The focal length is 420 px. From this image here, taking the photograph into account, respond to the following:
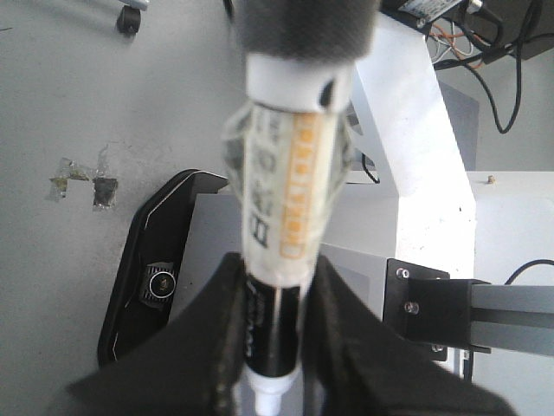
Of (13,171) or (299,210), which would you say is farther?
(13,171)

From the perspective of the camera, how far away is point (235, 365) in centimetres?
8.3

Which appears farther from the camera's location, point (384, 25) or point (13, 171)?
point (13, 171)

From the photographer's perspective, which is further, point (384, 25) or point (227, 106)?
point (227, 106)

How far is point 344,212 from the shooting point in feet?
1.868

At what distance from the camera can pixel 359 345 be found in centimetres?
7.4

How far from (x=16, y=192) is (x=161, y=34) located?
546 millimetres

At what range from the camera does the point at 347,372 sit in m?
0.069

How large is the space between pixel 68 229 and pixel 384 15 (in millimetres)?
825

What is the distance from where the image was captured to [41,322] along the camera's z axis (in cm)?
89.2

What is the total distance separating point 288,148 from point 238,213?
691 mm

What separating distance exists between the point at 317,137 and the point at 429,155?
457mm

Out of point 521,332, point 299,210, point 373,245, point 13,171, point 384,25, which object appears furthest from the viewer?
point 13,171

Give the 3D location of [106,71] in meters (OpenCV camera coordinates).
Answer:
(-0.424, -0.291, 1.060)

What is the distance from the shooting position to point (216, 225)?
80.5cm

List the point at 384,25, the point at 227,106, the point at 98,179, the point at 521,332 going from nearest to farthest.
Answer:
the point at 521,332 → the point at 384,25 → the point at 98,179 → the point at 227,106

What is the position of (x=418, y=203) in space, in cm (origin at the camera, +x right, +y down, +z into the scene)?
(17.0, 1.7, 51.3)

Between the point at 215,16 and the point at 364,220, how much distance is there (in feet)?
3.081

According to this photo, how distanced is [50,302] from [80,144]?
356 millimetres

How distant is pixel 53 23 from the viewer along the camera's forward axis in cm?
101.6

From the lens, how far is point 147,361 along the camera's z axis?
0.217ft

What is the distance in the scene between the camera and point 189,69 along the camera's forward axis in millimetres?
1174

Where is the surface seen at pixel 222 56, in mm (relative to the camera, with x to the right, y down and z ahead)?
(-159, -382, 1234)
